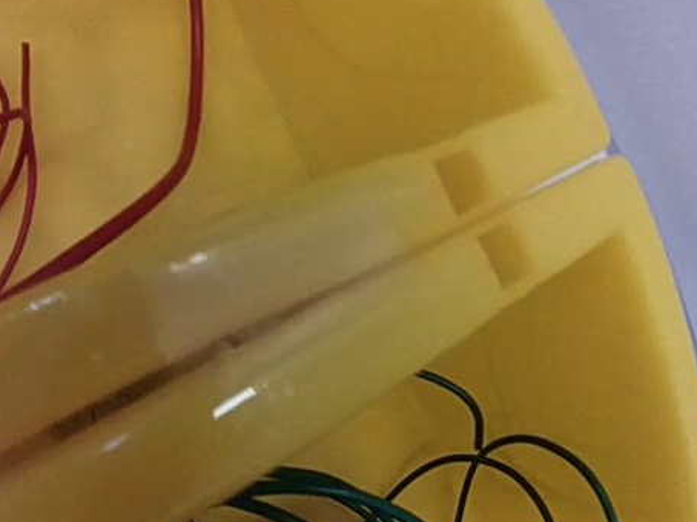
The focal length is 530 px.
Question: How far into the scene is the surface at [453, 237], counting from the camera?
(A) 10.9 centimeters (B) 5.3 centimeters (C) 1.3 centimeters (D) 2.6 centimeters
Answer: B

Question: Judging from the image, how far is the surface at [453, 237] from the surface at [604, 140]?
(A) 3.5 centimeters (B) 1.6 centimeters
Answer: A

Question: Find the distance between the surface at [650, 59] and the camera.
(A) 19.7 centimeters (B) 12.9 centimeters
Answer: A

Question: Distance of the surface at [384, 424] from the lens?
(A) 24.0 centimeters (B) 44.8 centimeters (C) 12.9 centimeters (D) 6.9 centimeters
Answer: C

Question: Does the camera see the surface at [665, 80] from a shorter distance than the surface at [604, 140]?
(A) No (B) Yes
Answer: A

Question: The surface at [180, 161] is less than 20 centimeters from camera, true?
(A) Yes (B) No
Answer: A

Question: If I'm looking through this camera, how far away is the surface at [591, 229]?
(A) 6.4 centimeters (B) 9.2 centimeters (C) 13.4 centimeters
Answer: A

